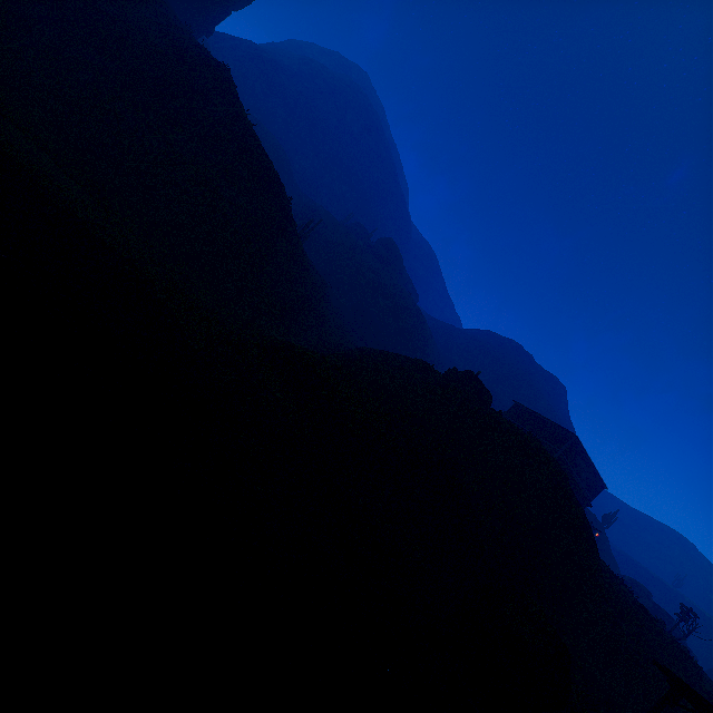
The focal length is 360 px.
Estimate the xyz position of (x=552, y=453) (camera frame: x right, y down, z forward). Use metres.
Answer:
(19.25, 9.60, 35.09)

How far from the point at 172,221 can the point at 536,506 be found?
85.5ft

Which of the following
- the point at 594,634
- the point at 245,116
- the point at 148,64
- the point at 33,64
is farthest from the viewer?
the point at 245,116

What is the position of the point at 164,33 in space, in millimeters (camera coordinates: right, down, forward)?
(-15582, -26151, 28906)

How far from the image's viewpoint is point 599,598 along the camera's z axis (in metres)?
17.9

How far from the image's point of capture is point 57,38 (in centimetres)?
2003

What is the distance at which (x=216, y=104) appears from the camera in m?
28.2

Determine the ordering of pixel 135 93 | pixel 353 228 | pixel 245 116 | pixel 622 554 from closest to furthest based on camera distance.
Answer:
pixel 135 93, pixel 245 116, pixel 353 228, pixel 622 554

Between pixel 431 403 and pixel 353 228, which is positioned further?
pixel 353 228

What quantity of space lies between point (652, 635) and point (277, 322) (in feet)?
104

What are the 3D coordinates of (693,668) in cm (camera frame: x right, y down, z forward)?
(2284, 2117, 2416)

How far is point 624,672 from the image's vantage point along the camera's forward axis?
17.5 metres

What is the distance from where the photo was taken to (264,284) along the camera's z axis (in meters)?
26.6

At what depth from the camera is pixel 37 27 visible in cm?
1956

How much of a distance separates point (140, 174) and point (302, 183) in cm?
6459

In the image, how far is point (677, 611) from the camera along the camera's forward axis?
6606 centimetres

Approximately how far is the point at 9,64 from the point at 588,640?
39.4m

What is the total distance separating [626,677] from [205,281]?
101 ft

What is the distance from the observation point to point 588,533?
19.1 metres

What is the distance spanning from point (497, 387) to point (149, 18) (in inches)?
2799

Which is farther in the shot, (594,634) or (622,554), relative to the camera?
(622,554)

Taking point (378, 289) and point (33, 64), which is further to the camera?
point (378, 289)

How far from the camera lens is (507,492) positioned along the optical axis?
18719 millimetres
